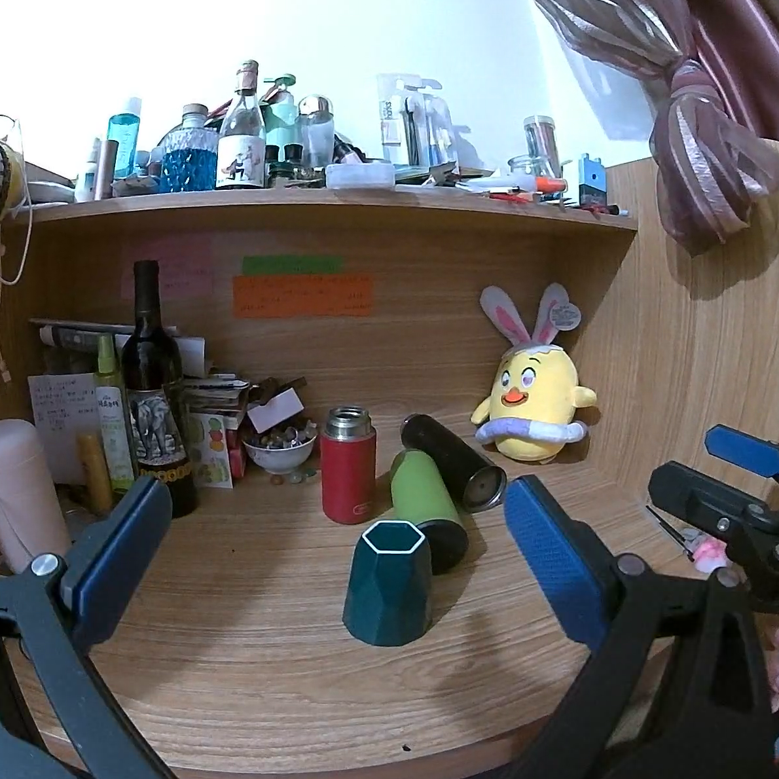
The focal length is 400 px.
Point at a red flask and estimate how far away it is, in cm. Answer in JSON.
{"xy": [349, 472], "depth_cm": 42.0}
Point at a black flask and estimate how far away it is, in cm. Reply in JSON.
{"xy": [453, 461], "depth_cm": 47.4}
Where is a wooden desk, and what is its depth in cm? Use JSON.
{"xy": [241, 662], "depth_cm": 23.9}
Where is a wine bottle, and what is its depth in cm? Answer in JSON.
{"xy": [156, 393], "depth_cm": 39.4}
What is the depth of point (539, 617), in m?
0.266
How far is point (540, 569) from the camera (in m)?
0.083
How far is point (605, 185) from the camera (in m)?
0.446
